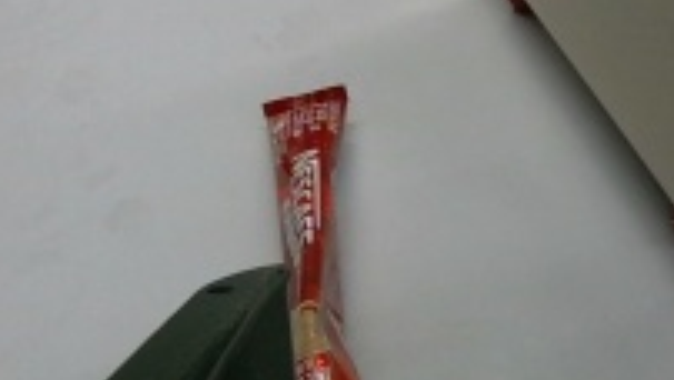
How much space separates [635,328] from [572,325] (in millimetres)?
16

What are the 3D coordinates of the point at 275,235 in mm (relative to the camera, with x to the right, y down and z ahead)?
(-16, 13, 207)

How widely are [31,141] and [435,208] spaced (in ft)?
0.42

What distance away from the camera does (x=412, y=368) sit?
0.560 ft

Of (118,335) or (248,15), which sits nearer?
(118,335)

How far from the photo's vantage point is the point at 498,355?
6.69 inches

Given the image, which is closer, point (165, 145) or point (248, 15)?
point (165, 145)

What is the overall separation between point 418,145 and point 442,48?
0.174 ft

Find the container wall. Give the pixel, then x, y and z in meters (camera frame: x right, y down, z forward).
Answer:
(645, 8), at (0.075, -0.045, 0.170)

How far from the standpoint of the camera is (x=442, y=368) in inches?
6.68

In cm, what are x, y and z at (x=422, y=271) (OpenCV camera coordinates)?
(2.3, 2.2, 19.1)

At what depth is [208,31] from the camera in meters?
0.28

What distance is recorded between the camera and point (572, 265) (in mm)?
187

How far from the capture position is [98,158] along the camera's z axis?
0.24m

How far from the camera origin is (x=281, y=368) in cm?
9.5

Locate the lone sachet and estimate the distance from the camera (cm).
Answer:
(318, 341), 15.3 cm

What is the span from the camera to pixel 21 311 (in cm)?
19.8

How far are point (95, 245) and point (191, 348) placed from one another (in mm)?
143

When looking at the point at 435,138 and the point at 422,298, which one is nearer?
the point at 422,298
